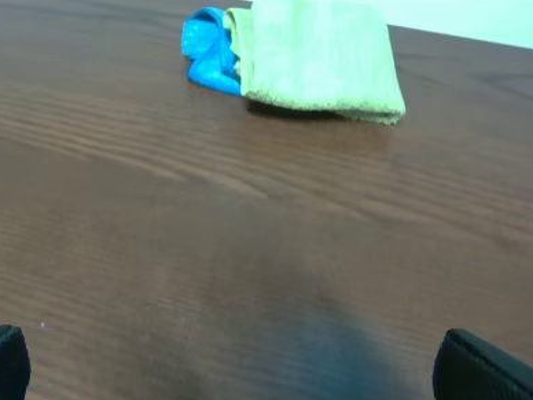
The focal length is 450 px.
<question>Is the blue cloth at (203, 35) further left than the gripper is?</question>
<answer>yes</answer>
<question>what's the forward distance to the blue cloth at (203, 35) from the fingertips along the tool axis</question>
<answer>Something like 0.379 m.</answer>
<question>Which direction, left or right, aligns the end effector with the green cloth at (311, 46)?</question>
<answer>For the green cloth at (311, 46), it's right.</answer>
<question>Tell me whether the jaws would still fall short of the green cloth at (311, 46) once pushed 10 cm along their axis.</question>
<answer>yes</answer>
